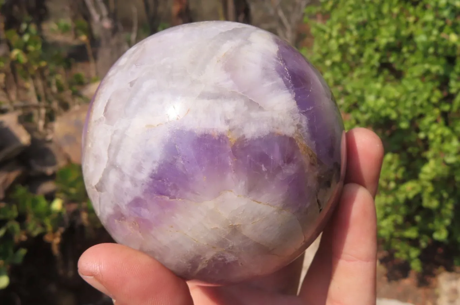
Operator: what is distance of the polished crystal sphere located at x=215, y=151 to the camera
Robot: roughly 19.1 cm
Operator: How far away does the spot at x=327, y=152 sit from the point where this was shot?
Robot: roughly 20.5 cm
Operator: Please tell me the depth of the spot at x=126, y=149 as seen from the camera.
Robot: roughly 19.8 cm
